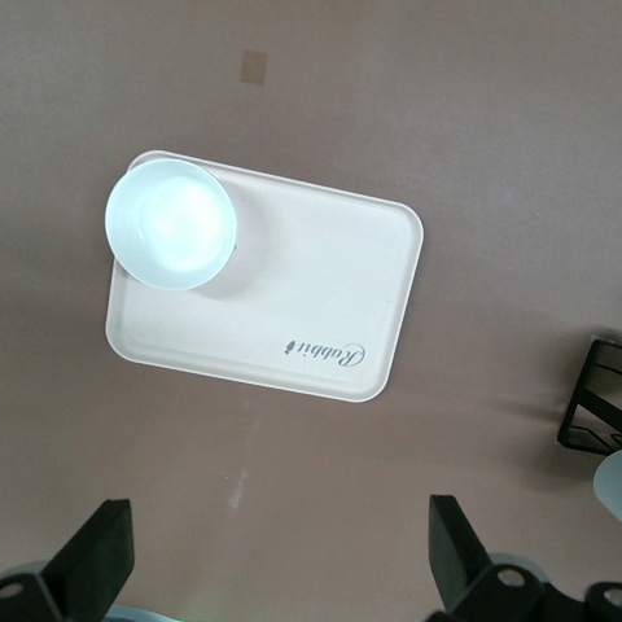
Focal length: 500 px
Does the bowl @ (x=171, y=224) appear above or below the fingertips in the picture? above
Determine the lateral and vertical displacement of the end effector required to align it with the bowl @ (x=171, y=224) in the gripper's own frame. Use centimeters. left 13.3 / up 12.4
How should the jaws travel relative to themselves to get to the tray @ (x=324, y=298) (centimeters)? right 2.0 / up 4.8 / forward 38.0
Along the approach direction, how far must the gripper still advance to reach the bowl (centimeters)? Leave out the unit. 34.6
